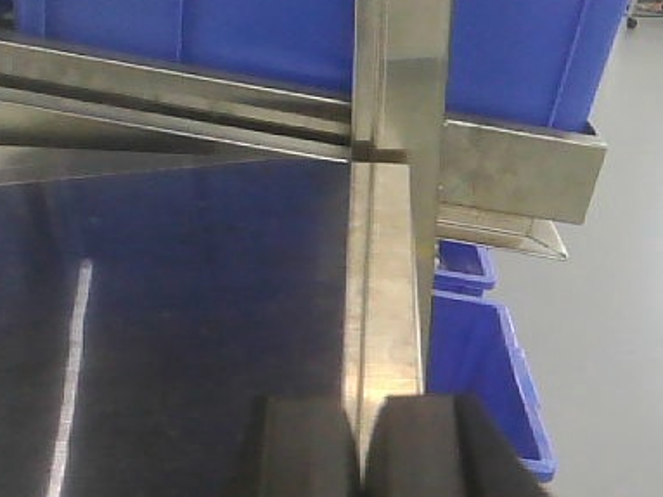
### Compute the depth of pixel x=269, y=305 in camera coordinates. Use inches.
Roughly 16.6 in.

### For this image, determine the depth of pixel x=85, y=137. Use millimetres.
Roughly 618 mm.

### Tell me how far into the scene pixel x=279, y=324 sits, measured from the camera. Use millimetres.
Roughly 405 mm.

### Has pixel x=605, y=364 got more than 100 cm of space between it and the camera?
Yes.

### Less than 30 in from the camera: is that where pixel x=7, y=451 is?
Yes.

